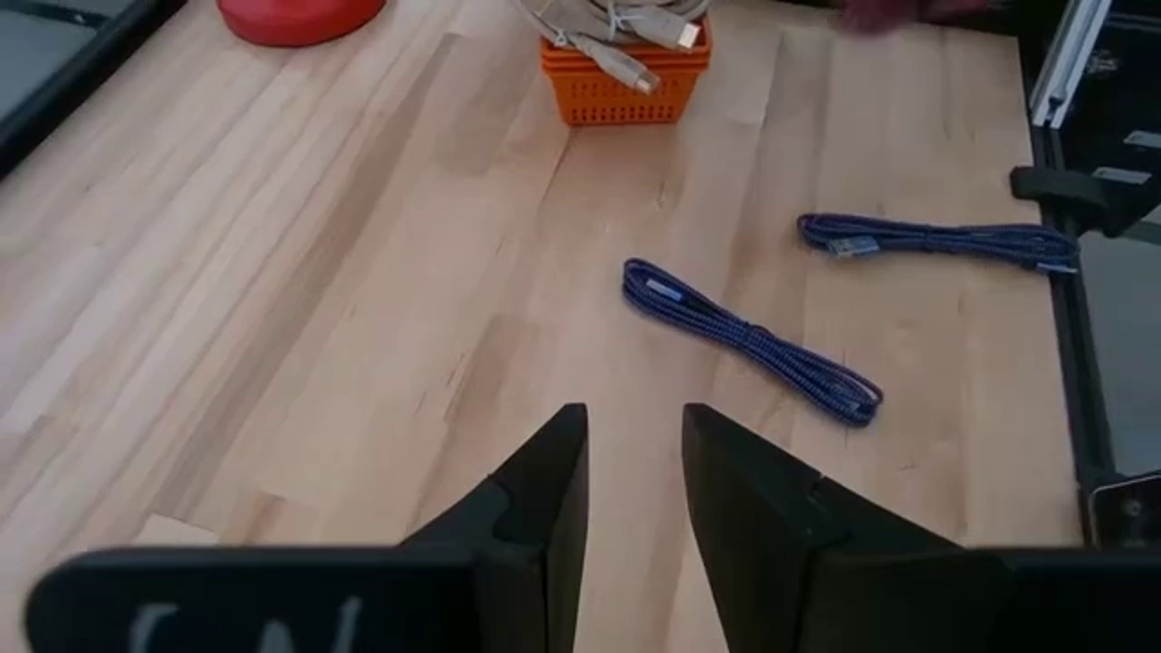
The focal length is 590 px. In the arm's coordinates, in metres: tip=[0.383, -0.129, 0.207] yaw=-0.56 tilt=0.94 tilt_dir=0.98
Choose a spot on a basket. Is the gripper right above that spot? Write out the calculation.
Basket: pixel (623, 109)
Where the gripper would land: (592, 611)
Gap right in the picture ≈ 0.023 m
Gap up in the picture ≈ 0.328 m
Picture right, in the arm's axes = (cos(yaw), sin(yaw)) = (cos(-0.56), sin(-0.56)) = (0.847, -0.531)
Picture up, in the arm's axes = (-sin(yaw), cos(yaw)) = (0.531, 0.847)
Move = gap right × picture right + gap up × picture up = 0.023 × (0.847, -0.531) + 0.328 × (0.531, 0.847) = (0.194, 0.266) m
New position = tip + move = (0.383, -0.129) + (0.194, 0.266) = (0.577, 0.137) m
Distance to move = √(0.194² + 0.266²) = 0.329 m
Lined up (within 0.02 m)? 0.329 ≥ 0.02, so no
